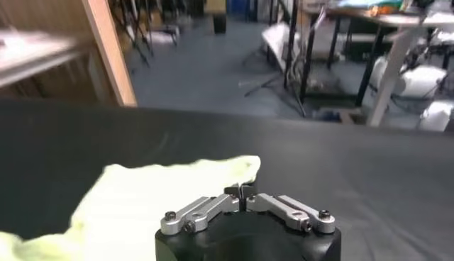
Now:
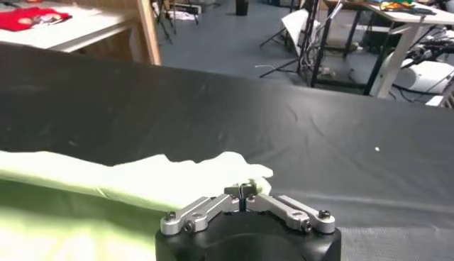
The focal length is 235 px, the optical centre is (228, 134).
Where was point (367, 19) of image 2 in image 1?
[345, 28]
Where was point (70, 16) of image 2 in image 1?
[3, 43]
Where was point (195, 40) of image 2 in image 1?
[174, 61]
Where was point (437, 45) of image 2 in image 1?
[441, 49]
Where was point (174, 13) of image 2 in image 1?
[151, 35]
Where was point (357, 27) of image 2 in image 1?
[338, 36]
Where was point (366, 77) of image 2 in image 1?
[355, 88]
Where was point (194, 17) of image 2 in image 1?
[171, 38]
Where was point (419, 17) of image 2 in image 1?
[417, 20]
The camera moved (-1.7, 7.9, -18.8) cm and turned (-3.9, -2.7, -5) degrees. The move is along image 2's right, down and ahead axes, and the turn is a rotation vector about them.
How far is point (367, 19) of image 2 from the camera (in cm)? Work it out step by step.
In image 1: (345, 28)
Lens distortion: small
Corrected for the turn = (345, 28) rotated by (3.9, 2.7, 5) degrees = (374, 17)
Shift in x = 374 - 367 = 7 px, too small to triangulate
Estimated depth ≈ 332.2 cm
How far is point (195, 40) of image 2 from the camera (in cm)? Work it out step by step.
In image 1: (174, 61)
Lens distortion: small
Corrected for the turn = (174, 61) rotated by (3.9, 2.7, 5) degrees = (192, 40)
Shift in x = 192 - 195 = -3 px, too small to triangulate
Estimated depth ≈ 332.8 cm
